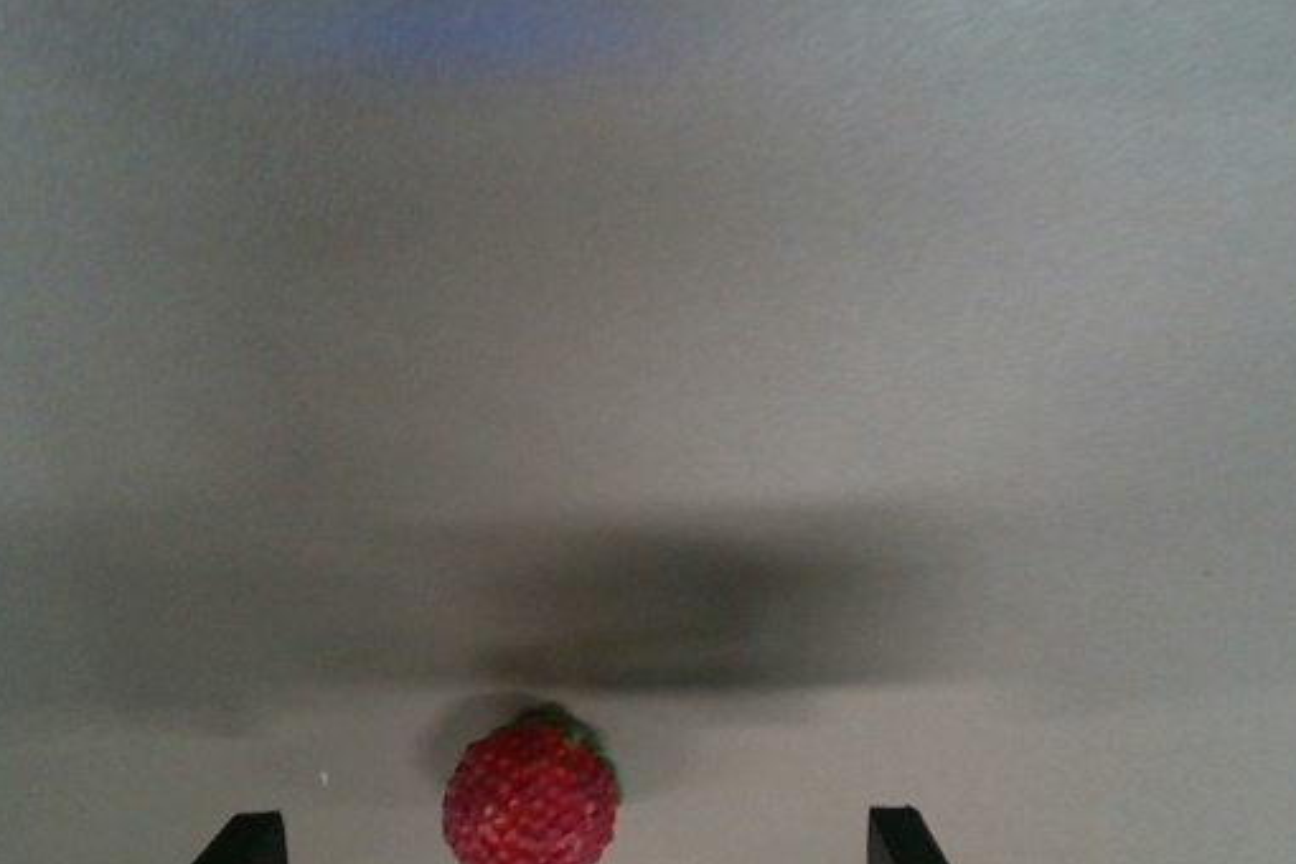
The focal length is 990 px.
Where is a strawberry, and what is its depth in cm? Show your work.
Position in the image: (532, 794)
Endpoints: (456, 855), (614, 768)
Size in pixels = √((614 − 456)² + (855 − 768)²) = 180 px
True size ≈ 3.2 cm
Depth = focal length × true size / size in pixels = 990 × 3.2 / 180 = 17.6 cm
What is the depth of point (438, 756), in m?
0.195
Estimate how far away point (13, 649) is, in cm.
18.0
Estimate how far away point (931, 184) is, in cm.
13.7
